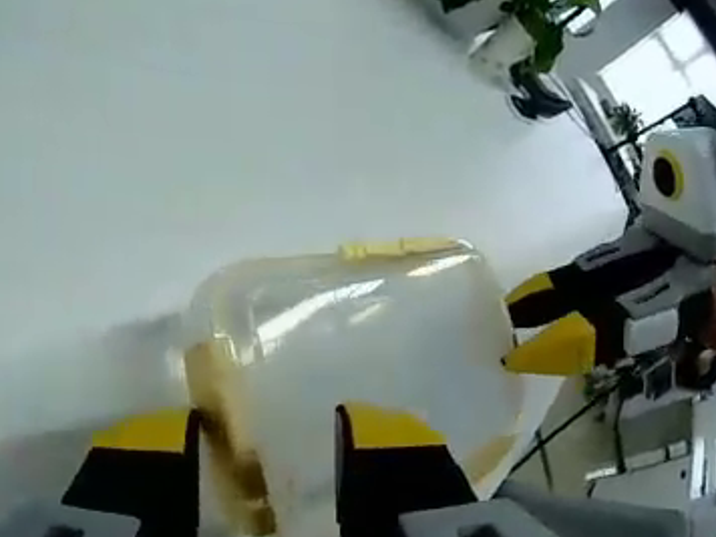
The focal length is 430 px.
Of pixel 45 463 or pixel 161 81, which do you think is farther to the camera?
pixel 161 81

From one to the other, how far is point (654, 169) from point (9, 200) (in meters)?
0.339

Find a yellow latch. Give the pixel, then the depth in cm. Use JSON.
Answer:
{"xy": [230, 431], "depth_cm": 11.1}

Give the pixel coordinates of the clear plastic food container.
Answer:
[352,377]

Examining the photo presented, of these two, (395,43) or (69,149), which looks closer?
(69,149)

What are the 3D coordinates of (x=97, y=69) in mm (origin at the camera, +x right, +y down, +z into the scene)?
(-142, -108, 185)

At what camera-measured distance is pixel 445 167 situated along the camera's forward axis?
410 mm

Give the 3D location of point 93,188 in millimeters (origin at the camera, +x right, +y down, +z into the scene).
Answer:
(-122, -35, 168)

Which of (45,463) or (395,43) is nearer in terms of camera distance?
(45,463)

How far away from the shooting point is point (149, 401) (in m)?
0.158

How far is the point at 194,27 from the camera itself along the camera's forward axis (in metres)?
0.247

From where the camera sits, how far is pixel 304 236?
9.86 inches

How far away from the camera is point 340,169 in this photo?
29.6cm

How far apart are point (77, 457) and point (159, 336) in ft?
0.217

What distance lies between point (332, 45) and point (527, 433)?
0.406 metres

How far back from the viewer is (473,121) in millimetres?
526

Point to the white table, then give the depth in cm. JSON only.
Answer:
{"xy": [1, 105], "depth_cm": 14.0}

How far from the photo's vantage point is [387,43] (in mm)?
447

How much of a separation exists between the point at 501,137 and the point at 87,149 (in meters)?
0.552

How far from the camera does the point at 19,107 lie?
14.7 cm
